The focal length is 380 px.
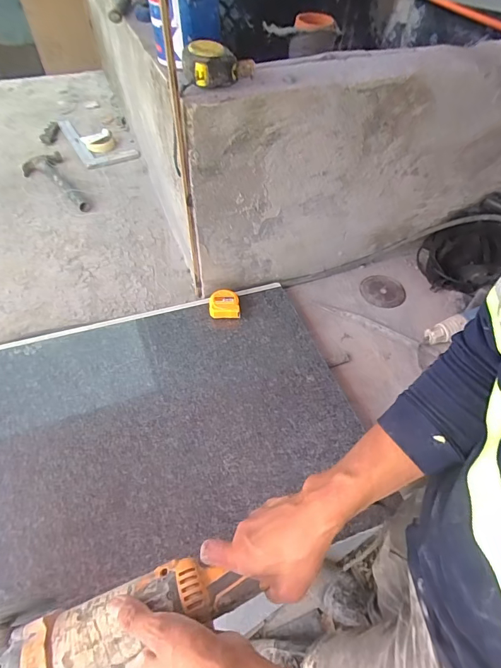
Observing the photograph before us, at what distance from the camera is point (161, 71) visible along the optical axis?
1.996 ft

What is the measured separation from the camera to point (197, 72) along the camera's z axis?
517 mm

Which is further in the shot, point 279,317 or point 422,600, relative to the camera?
point 279,317

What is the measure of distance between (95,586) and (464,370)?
19.49 inches

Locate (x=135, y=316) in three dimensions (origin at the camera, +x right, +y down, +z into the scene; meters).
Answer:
(-0.235, -0.037, 0.772)

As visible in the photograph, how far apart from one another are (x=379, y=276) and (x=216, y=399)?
516 millimetres

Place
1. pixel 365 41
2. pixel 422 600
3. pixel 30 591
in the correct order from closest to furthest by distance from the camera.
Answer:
pixel 422 600
pixel 30 591
pixel 365 41

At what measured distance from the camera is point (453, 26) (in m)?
1.558

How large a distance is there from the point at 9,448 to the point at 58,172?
89.5 centimetres

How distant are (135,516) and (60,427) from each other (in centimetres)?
19.7

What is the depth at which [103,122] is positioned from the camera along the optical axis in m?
1.370

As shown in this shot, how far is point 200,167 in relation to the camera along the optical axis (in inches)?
23.13

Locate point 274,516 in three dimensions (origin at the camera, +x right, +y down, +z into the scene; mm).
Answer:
(25, 189, 393)

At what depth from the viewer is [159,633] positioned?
1.083 ft

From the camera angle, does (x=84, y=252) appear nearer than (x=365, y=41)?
Yes

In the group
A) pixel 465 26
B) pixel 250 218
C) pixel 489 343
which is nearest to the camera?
pixel 489 343

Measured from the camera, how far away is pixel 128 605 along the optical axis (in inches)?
14.36

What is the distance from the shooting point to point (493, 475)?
26.2 cm

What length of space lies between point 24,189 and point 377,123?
99.8cm

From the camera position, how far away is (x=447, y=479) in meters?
0.389

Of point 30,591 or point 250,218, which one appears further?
point 250,218

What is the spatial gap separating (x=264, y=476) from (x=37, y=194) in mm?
1031

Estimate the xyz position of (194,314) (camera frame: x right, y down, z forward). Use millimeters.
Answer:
(-116, -41, 776)
